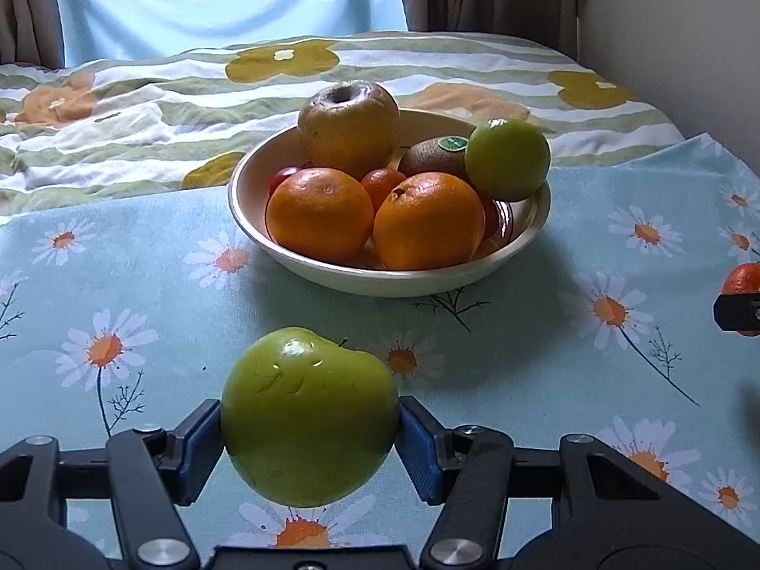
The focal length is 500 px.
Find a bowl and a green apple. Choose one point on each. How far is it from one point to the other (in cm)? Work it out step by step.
Bowl: pixel (249, 185), depth ≈ 31.2 cm
Green apple: pixel (308, 410), depth ≈ 12.1 cm
Offset across the image ≈ 10.7 cm
Depth offset = 31.2 - 12.1 = 19.1 cm
Straight-line distance = √(offset across the image² + depth offset²) = √(10.7² + 19.1²) = 21.9 cm
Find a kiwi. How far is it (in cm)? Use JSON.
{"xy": [445, 152], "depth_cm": 29.8}
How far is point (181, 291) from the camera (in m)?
0.288
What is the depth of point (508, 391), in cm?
21.8
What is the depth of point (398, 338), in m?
0.247
